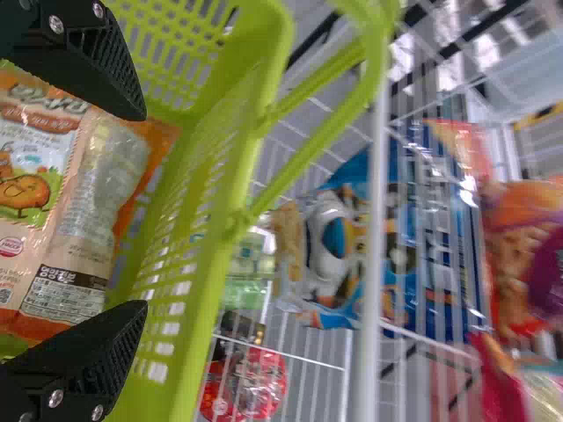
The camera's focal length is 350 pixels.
Along the viewing direction, how far away is the spot at 547,322?
=> approximately 26.9 centimeters
depth of the spot at 286,204
=> approximately 54.8 centimeters
Checking: how far is the spot at 388,320 from my camera right now?
=> approximately 37.8 centimeters
For this image, determine the depth of the spot at 395,236.
=> approximately 40.2 centimeters
Compared with the spot at 482,210, is the spot at 515,363 closer to the camera? Write 1 for yes and 0 for no.
=> 1
What's the distance to the spot at 37,51 from the camera position?
=> approximately 11.1 centimeters
